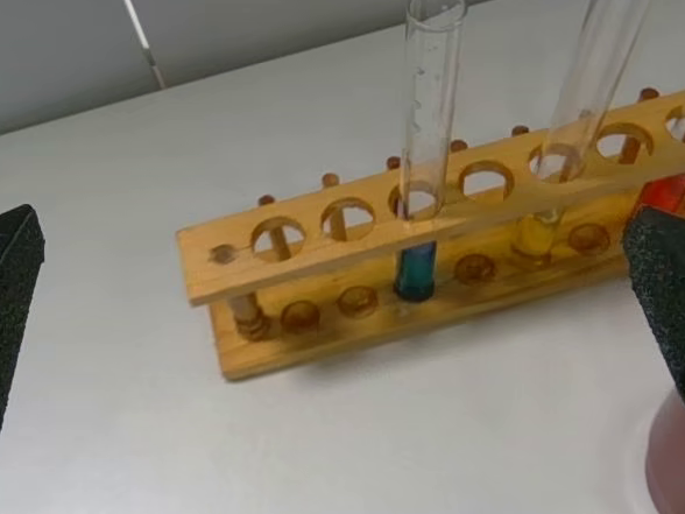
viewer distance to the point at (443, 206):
312 mm.
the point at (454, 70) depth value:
243 mm.
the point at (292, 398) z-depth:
366 mm.
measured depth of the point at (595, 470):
335 mm.
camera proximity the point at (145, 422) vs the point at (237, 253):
The point at (237, 253).
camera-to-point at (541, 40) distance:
477 mm.
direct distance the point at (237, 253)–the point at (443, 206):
86 mm.
